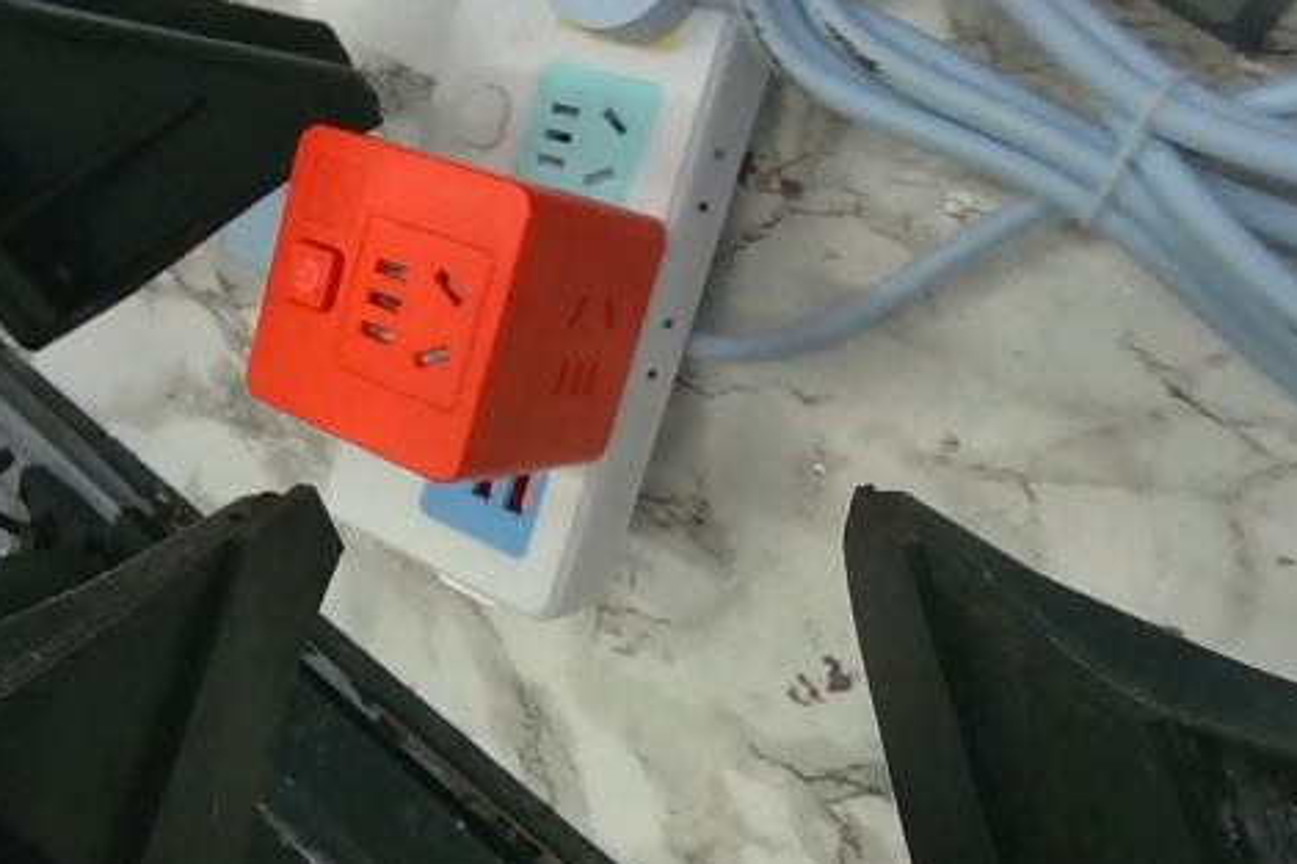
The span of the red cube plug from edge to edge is 3.1 inches.
